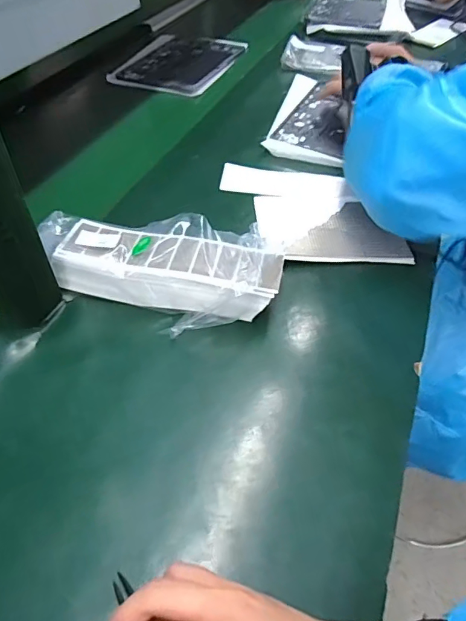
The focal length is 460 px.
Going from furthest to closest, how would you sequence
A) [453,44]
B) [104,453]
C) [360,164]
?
[453,44] → [360,164] → [104,453]

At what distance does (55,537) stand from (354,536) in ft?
0.702

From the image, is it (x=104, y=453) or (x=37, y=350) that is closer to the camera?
(x=104, y=453)

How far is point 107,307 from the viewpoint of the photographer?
0.466 m

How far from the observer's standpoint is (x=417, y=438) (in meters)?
0.659

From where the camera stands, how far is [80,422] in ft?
1.262

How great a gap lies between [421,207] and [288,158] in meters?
0.261

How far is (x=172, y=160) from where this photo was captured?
26.08 inches

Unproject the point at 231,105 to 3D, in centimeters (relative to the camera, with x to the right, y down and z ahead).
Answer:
(-0.3, -34.6, 77.7)

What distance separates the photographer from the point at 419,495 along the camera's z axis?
3.352 ft

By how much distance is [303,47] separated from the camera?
0.927 m

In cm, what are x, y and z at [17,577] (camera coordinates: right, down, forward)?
(-14.4, 17.9, 30.8)

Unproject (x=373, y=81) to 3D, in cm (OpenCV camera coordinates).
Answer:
(16.7, -27.3, 54.6)

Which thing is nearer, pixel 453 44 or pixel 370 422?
pixel 370 422

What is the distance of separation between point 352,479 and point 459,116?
1.076 ft

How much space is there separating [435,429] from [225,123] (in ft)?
1.827

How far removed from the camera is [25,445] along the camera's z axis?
37.0 centimetres

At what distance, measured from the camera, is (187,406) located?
405 millimetres

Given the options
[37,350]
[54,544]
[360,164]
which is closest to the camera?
[54,544]

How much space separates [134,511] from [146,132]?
57.6 centimetres

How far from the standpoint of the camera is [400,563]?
93.5 centimetres

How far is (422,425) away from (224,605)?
484mm

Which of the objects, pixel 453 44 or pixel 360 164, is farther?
pixel 453 44
